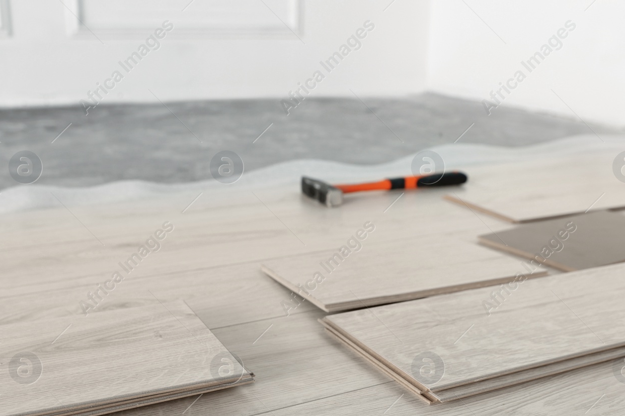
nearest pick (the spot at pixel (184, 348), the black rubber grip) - the spot at pixel (184, 348)
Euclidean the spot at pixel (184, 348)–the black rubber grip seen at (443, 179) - 34.4 inches
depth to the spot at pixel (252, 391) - 46.8 inches
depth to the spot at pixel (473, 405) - 46.1 inches
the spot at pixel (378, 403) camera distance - 46.1 inches
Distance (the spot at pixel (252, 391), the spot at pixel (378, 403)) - 5.8 inches
